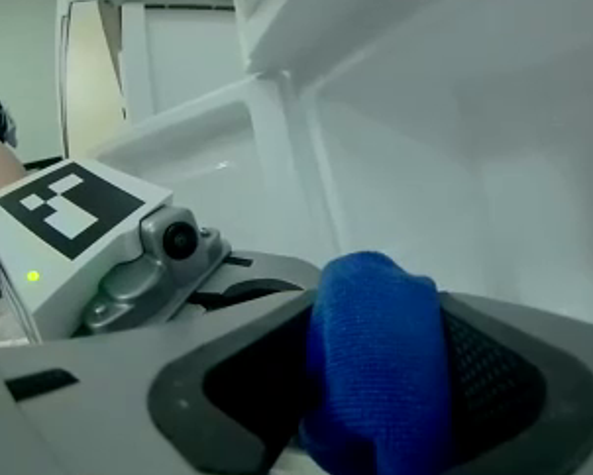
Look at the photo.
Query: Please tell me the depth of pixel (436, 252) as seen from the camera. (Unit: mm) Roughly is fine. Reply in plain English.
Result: From where the picture was taken, pixel (436, 252) is about 277 millimetres away.
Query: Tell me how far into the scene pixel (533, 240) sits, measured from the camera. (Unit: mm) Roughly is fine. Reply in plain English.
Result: In this image, the depth of pixel (533, 240) is roughly 240 millimetres.
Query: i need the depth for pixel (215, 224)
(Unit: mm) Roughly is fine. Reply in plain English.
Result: Seen from the camera, pixel (215, 224) lies at a depth of 337 millimetres.
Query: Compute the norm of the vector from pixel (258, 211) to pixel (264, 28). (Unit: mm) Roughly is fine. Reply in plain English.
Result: A straight line from pixel (258, 211) to pixel (264, 28) would be 181 millimetres long.
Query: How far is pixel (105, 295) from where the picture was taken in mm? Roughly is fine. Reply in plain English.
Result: The distance between the lens and pixel (105, 295) is 122 millimetres.
